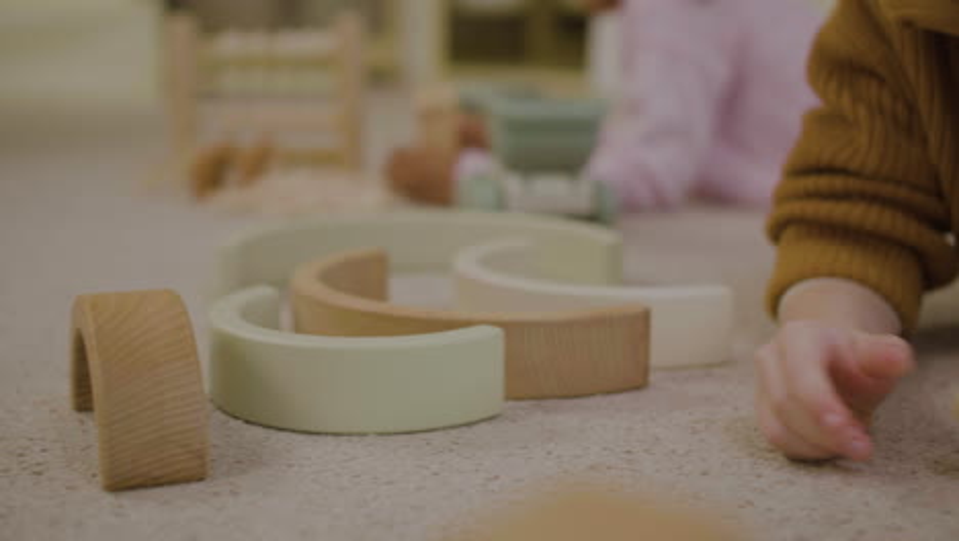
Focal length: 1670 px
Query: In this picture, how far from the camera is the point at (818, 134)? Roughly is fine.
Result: Roughly 23 in from the viewpoint.
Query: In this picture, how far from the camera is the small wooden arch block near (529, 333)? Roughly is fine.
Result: Roughly 21 in from the viewpoint.
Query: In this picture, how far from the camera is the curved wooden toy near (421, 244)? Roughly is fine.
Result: Roughly 29 in from the viewpoint.
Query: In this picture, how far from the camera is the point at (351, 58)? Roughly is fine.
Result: Roughly 43 in from the viewpoint.
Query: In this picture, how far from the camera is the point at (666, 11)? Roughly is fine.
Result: Roughly 37 in from the viewpoint.
